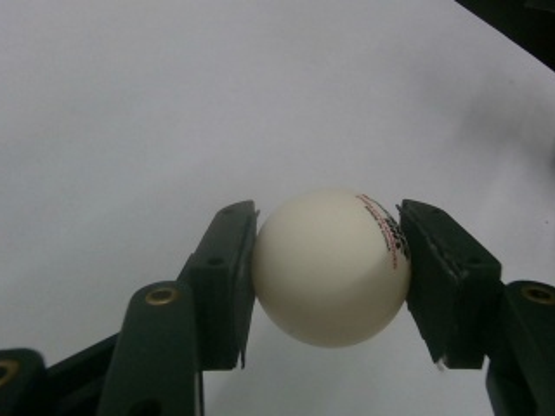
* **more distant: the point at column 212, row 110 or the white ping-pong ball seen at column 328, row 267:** The point at column 212, row 110.
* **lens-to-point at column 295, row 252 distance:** 7.5 centimetres.
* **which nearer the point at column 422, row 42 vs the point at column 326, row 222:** The point at column 326, row 222.
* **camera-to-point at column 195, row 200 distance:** 19.4 centimetres.
